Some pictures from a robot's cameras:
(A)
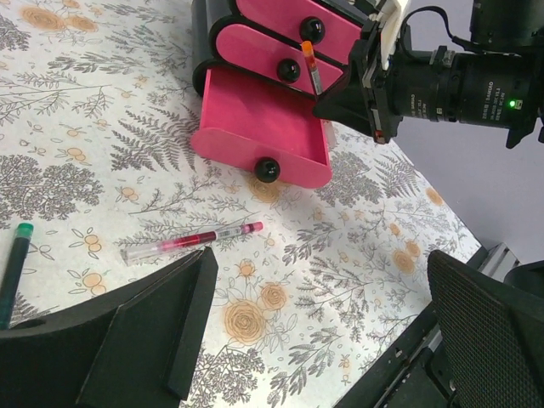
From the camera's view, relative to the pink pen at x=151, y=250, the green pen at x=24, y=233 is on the left.
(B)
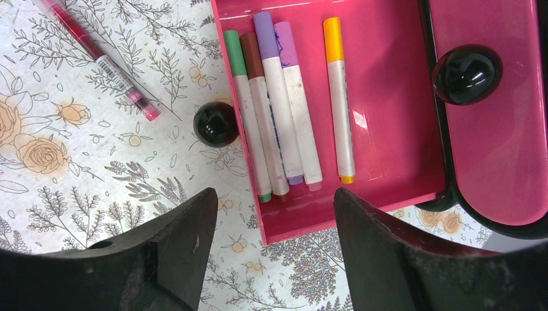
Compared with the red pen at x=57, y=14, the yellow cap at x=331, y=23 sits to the right in the photo.
